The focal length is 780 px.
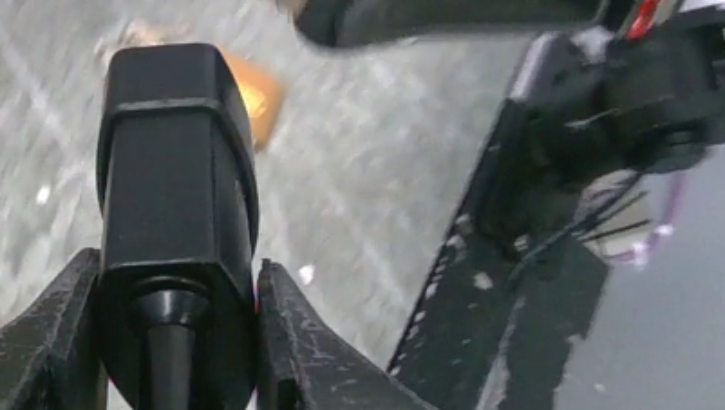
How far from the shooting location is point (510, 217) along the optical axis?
55.4cm

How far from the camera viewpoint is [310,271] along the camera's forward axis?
470 mm

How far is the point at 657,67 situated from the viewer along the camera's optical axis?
0.485 meters

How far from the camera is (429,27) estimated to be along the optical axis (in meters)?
0.226

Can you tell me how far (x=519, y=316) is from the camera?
1.781 feet

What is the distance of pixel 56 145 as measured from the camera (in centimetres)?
40.5

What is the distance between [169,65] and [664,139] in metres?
0.422

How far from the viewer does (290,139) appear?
0.489m

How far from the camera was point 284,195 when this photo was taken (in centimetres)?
47.5

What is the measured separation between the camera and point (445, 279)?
1.713 ft

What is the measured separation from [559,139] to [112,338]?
483mm

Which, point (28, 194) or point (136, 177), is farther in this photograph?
point (28, 194)

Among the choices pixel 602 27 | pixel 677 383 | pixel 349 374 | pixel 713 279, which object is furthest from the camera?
pixel 713 279

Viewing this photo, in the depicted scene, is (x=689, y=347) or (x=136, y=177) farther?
(x=689, y=347)

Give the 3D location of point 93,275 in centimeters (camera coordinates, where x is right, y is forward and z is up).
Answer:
(-4.4, 12.3, -1.2)

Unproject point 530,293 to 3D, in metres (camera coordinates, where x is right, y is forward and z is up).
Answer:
(0.109, 0.554, -0.059)

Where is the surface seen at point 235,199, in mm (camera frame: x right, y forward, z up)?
(-20, 118, 1)

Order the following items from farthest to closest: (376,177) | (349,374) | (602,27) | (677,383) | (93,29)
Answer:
(677,383)
(376,177)
(93,29)
(602,27)
(349,374)

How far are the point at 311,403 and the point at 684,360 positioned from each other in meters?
0.595

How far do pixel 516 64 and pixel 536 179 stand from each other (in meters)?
0.101

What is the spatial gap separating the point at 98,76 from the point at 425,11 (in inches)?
10.55

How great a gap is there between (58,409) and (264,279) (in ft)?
0.167

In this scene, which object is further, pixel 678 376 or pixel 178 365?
pixel 678 376
